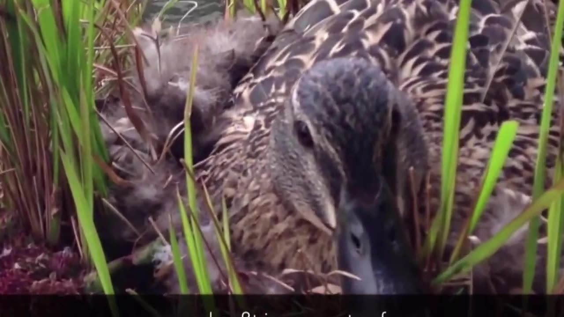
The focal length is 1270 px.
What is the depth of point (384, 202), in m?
0.379
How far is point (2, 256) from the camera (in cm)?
43.2
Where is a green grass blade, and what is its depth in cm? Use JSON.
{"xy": [88, 224], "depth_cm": 38.7}
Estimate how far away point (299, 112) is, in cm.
40.5
